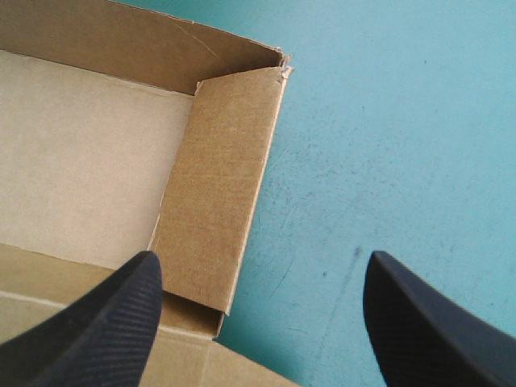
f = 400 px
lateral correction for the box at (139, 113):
Left
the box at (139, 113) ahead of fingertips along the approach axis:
28 cm
